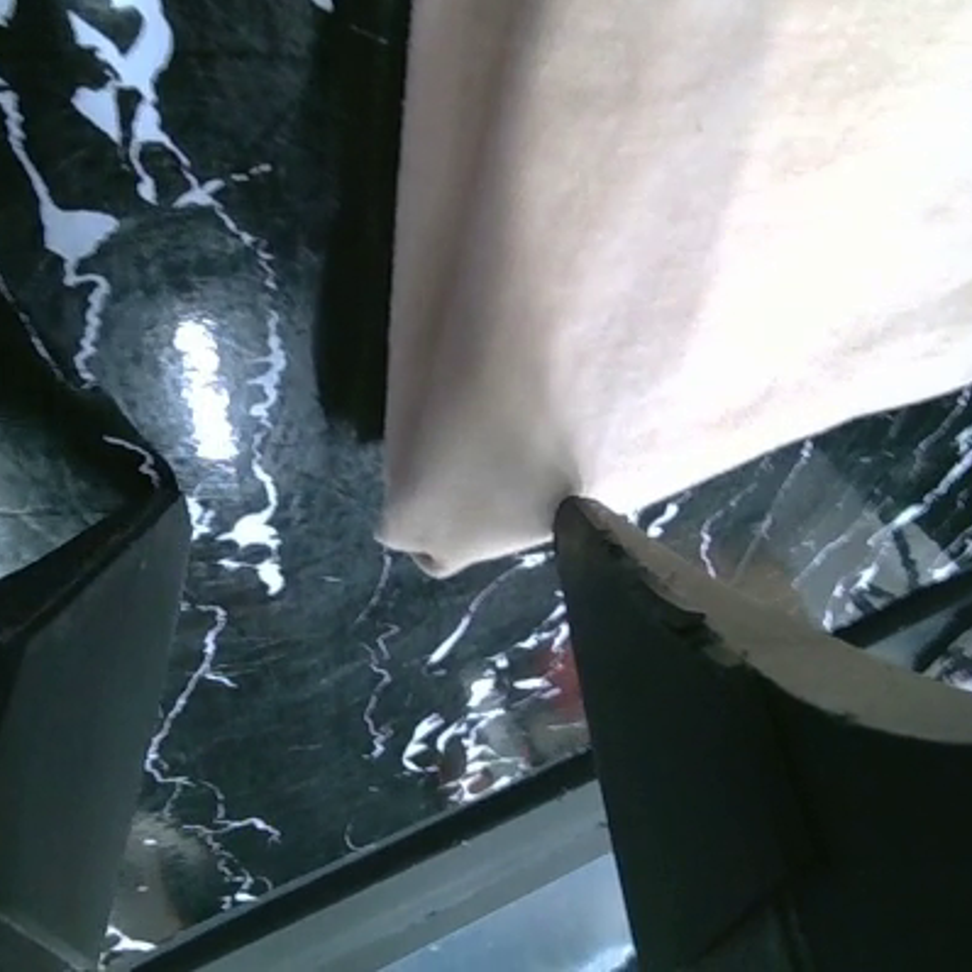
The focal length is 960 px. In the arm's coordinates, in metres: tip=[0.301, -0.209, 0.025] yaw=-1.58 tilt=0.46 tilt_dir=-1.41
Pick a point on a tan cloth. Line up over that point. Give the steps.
Tan cloth: pixel (777, 155)
Where the gripper would land: (326, 452)
Gap right in the image ~ 0.065 m
Gap up in the image ~ 0.049 m
Image right, in the arm's axes = (cos(yaw), sin(yaw)) = (cos(-1.58), sin(-1.58)) = (-0.009, -1.000)
Image up, in the arm's axes = (-sin(yaw), cos(yaw)) = (1.000, -0.009)
Move = gap right * image right + gap up * image up = 0.065 * (-0.009, -1.000) + 0.049 * (1.000, -0.009) = (0.048, -0.065) m
Goal = tip + move = (0.301, -0.209) + (0.048, -0.065) = (0.349, -0.274) m
Distance to move = sqrt(0.048**2 + (-0.065)**2) = 0.081 m
Already lined up (within 0.02 m)? 0.081 >= 0.02, so no
